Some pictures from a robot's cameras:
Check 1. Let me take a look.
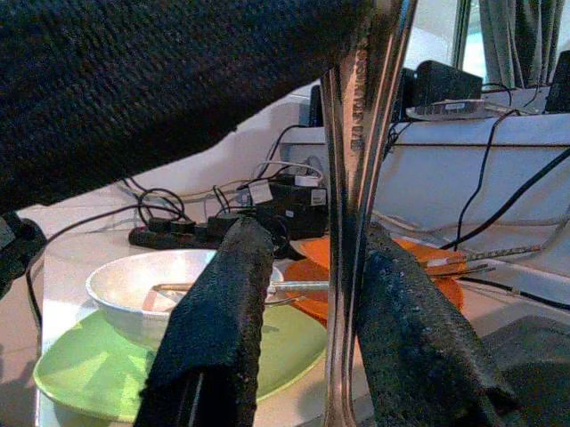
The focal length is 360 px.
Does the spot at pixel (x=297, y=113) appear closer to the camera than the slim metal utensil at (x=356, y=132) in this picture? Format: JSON {"value": false}
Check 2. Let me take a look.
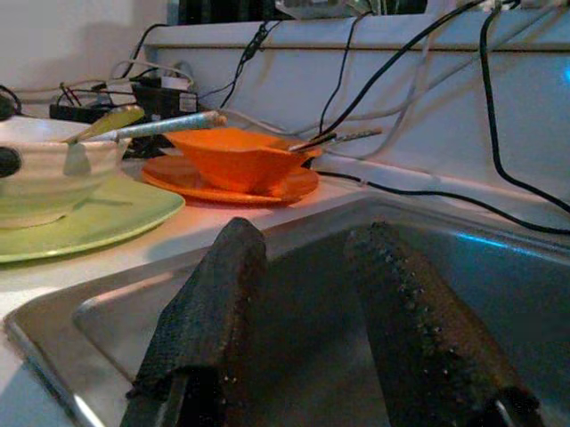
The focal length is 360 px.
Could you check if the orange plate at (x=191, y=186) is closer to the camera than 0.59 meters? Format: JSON {"value": true}
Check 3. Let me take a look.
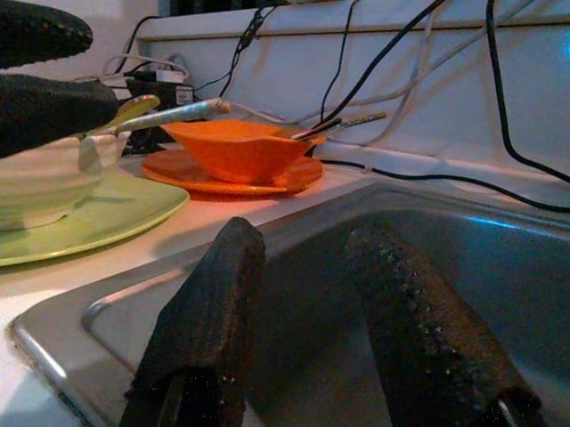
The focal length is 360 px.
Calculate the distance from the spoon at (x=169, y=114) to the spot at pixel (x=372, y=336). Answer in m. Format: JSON {"value_m": 0.191}
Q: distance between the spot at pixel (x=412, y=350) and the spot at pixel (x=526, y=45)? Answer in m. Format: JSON {"value_m": 0.450}
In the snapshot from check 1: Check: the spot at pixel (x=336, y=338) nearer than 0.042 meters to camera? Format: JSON {"value": false}
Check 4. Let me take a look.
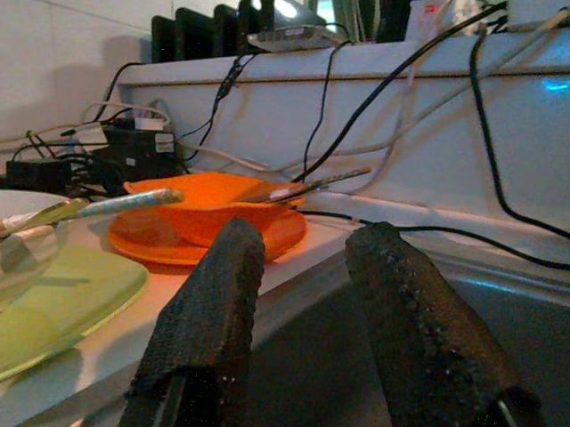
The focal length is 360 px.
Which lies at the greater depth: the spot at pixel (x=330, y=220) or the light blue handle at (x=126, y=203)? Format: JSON {"value": "spot at pixel (x=330, y=220)"}
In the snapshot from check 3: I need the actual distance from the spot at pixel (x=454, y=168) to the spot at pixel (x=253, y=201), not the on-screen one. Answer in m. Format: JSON {"value_m": 0.272}
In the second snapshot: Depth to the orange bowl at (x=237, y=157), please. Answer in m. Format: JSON {"value_m": 0.364}
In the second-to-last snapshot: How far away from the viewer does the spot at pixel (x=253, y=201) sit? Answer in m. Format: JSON {"value_m": 0.368}
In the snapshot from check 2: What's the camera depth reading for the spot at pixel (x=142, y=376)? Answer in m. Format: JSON {"value_m": 0.059}
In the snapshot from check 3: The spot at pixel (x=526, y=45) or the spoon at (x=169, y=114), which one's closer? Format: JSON {"value": "spoon at (x=169, y=114)"}
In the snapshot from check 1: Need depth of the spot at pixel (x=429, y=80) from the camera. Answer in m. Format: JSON {"value_m": 0.614}
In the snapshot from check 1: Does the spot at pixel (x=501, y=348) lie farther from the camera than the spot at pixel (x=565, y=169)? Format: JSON {"value": false}
